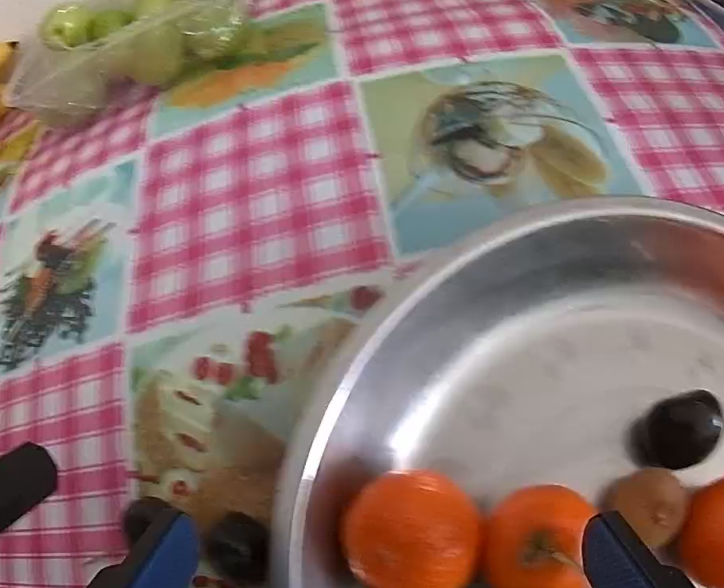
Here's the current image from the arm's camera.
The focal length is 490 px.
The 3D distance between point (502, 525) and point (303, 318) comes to 4.3 inches.
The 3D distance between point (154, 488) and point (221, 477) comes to 1.3 inches.
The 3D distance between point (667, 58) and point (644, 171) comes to 4.3 inches.
